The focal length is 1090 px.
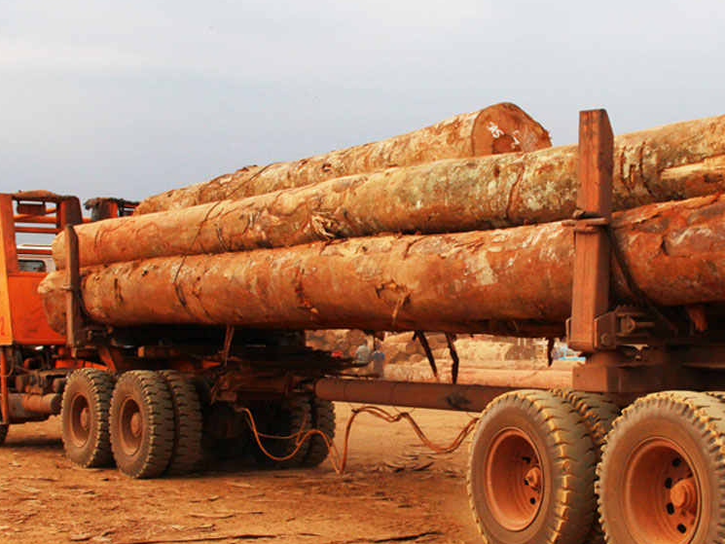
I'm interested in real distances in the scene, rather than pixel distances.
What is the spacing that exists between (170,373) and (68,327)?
57.6 inches

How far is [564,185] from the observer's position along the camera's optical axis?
22.8 feet

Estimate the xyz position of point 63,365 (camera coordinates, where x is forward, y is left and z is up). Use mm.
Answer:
(14706, 3895, -1234)

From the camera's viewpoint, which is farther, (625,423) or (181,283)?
(181,283)

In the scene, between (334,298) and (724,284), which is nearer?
(724,284)

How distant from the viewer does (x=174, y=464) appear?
11540 mm

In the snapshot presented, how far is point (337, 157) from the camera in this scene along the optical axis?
9619mm

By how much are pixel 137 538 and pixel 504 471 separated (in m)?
2.82

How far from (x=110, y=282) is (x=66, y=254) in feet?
3.45

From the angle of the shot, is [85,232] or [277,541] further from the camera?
[85,232]

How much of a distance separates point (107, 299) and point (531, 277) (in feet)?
20.5

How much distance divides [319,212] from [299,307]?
800 mm

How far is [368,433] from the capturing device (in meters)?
15.8

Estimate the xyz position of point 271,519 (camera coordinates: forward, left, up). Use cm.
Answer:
(895, 75, -202)

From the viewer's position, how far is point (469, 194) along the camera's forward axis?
749cm

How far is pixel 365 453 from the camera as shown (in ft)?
44.0

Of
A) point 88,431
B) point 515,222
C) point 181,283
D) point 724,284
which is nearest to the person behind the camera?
point 724,284

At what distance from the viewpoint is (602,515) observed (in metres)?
6.16

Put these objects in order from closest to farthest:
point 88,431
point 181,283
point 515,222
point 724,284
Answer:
point 724,284
point 515,222
point 181,283
point 88,431

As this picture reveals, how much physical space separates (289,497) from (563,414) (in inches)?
164

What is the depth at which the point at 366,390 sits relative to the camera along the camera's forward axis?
31.0 feet

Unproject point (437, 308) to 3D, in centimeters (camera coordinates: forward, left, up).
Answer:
(764, -52, -26)

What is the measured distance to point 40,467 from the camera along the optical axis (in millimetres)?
12536
